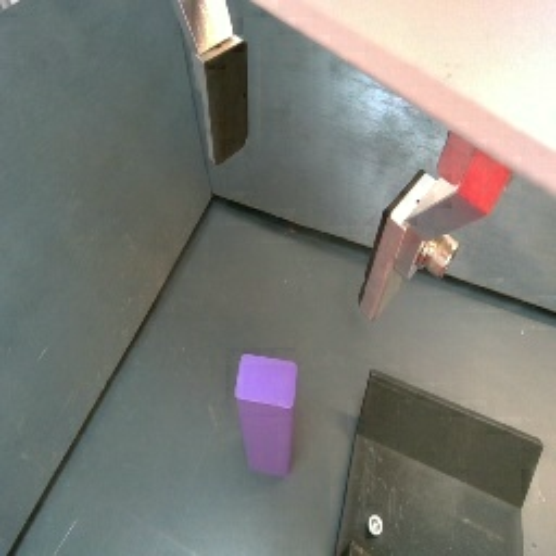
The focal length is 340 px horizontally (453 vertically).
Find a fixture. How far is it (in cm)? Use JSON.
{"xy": [446, 478], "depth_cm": 25.1}
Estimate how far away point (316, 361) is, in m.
0.306
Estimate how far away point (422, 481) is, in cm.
25.1
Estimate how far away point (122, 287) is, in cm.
31.1
